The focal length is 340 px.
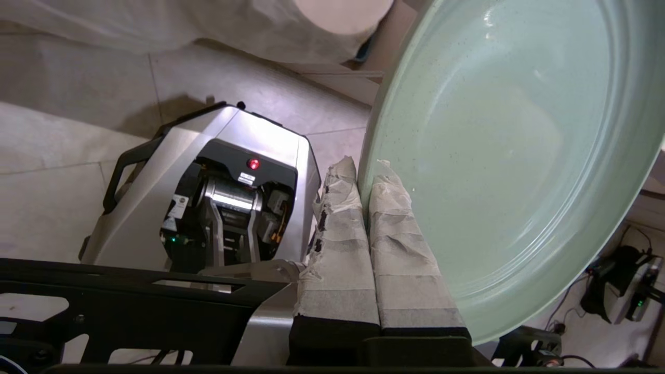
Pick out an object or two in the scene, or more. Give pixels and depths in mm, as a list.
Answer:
- plate [509, 156]: 169 mm

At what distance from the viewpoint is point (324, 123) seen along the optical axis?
47.82 inches

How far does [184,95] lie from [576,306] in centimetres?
291.2

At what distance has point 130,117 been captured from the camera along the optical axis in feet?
3.10

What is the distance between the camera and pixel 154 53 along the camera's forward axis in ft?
3.03

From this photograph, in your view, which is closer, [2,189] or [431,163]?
[431,163]

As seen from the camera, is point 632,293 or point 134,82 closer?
point 134,82

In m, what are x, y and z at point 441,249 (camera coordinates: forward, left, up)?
(0.170, -0.054, -0.029)

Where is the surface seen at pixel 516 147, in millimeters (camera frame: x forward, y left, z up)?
(168, -91, 23)

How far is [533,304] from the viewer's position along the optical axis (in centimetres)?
18.3

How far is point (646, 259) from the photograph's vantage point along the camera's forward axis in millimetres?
2338

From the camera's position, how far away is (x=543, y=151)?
175mm

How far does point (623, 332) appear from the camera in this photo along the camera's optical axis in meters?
3.01

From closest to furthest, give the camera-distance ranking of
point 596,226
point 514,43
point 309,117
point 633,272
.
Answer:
1. point 514,43
2. point 596,226
3. point 309,117
4. point 633,272

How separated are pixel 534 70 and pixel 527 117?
0.072ft

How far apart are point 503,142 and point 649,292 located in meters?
3.25

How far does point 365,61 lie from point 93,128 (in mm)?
757

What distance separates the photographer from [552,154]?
6.99 inches
